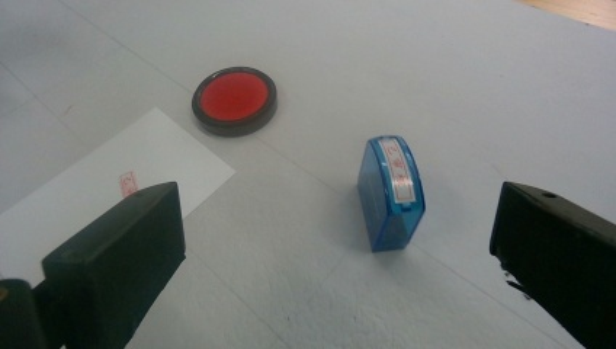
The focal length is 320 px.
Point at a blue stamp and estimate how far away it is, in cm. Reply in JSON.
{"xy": [391, 191], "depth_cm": 15.3}
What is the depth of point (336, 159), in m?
0.233
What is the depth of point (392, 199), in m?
0.152
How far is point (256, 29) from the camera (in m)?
0.324
